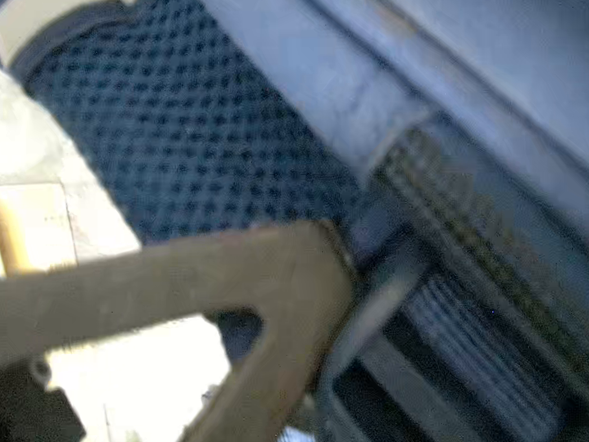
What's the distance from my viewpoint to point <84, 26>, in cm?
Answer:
Roughly 8 cm.
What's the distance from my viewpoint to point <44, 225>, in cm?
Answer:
Roughly 24 cm.
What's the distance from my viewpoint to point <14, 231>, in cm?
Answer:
Roughly 24 cm.
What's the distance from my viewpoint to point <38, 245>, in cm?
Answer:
Roughly 24 cm.
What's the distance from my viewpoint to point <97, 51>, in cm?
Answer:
Roughly 8 cm.
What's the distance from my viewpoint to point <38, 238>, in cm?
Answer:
Roughly 24 cm.
